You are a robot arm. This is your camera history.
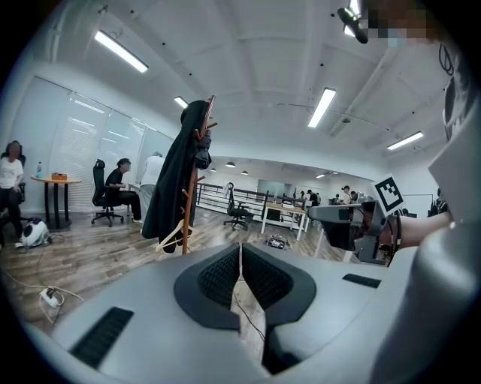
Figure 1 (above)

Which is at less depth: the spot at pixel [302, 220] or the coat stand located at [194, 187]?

coat stand located at [194, 187]

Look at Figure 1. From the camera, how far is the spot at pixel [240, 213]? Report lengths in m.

2.90

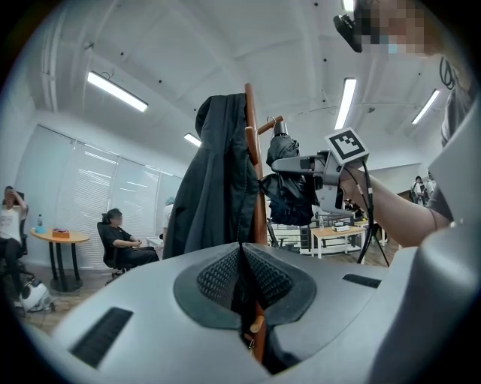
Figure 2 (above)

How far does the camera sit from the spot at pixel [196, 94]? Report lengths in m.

2.11

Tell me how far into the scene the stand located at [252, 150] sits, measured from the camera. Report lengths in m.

0.26

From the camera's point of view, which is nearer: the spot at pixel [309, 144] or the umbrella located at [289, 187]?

umbrella located at [289, 187]

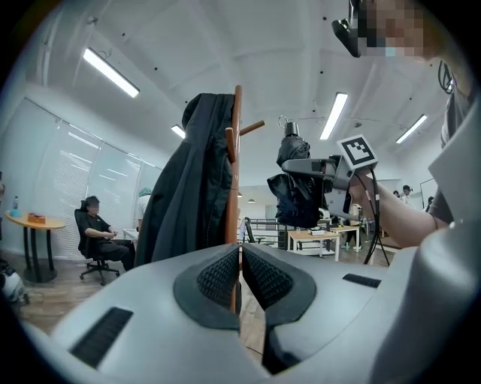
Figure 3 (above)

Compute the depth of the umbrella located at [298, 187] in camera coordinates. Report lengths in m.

0.22

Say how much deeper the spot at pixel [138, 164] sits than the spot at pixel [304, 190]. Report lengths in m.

2.16

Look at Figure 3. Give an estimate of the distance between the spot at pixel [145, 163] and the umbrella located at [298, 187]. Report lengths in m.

3.74

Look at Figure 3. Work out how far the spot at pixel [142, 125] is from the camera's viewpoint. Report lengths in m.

2.23

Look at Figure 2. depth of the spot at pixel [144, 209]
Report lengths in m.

2.32

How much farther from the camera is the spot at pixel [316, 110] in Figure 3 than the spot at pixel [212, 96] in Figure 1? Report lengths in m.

1.37

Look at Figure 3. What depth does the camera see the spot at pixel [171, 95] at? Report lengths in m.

1.97

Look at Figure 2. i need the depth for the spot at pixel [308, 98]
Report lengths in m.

2.05

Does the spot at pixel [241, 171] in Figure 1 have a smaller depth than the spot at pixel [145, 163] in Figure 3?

no

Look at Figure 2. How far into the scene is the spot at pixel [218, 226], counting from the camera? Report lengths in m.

0.23

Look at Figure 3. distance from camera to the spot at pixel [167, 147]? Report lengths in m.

3.18

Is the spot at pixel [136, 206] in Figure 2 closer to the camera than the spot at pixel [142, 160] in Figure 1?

yes

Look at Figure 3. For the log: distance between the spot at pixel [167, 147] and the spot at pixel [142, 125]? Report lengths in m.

1.04

